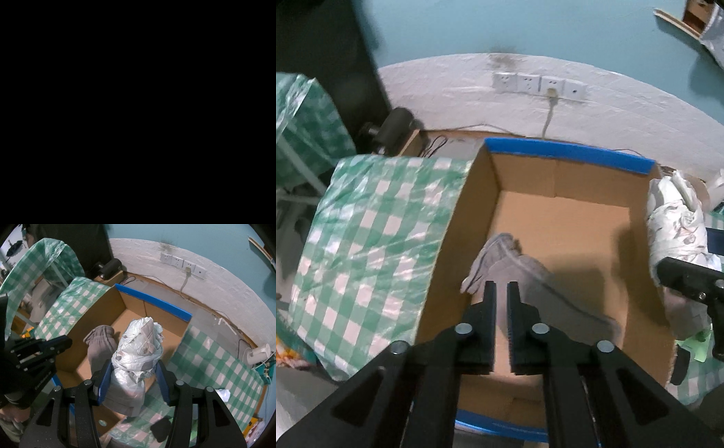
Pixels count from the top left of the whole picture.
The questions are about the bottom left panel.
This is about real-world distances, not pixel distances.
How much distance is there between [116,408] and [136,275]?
1029 millimetres

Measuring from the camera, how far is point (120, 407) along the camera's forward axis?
9.7cm

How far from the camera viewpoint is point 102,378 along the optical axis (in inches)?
3.20

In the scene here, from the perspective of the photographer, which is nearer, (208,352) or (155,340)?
(155,340)

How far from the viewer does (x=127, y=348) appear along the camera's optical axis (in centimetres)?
9.9

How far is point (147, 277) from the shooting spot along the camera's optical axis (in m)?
0.855

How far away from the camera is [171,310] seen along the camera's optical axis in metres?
0.204

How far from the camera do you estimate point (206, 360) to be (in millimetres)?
258

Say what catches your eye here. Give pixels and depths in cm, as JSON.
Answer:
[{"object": "table", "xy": [216, 361], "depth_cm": 25.0}]

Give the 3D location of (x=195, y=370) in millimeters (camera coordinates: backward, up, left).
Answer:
(-257, -100, -178)

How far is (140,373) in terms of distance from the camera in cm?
9.7

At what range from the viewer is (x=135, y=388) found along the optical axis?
0.314 feet

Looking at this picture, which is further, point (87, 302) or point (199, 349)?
point (87, 302)

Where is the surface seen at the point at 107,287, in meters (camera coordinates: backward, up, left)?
(-0.404, 0.201, 0.110)

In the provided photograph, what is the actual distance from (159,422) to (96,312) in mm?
336

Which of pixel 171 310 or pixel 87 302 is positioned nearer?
pixel 171 310

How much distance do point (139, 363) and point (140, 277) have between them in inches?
38.35

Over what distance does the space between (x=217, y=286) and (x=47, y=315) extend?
3.387 feet
